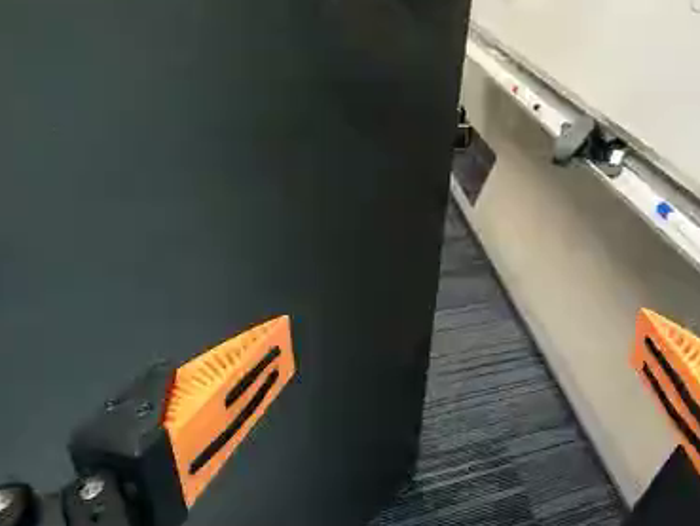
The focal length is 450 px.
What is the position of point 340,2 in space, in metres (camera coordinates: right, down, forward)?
(-0.007, -0.193, 0.331)

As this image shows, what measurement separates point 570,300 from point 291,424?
82.2 centimetres

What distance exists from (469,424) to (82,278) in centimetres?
95.8

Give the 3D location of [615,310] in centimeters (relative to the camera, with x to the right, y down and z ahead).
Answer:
(59.9, 11.2, 94.3)

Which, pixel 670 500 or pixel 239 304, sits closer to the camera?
pixel 670 500

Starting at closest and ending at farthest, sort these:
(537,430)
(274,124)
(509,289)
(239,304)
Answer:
(274,124)
(239,304)
(537,430)
(509,289)

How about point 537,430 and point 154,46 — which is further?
point 537,430

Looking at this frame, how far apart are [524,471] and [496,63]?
1010mm

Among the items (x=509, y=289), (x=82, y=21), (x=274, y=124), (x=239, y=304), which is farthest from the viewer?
(x=509, y=289)

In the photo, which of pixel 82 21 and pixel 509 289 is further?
pixel 509 289

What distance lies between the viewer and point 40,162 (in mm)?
303

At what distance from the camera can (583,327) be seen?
3.511 feet

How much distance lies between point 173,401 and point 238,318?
0.323 metres

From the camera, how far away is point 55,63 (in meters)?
0.276

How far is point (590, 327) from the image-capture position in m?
1.040

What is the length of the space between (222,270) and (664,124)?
0.656 m

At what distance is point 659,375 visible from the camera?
147 millimetres

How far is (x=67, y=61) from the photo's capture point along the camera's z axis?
0.914ft

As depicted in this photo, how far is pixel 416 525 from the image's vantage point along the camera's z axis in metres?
0.956

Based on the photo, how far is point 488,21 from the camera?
1195 mm

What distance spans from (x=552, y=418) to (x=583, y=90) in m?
0.791

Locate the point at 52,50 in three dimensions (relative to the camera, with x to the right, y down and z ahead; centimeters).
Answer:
(-15.5, -11.4, 27.2)

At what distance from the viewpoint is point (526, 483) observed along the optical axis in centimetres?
98.5
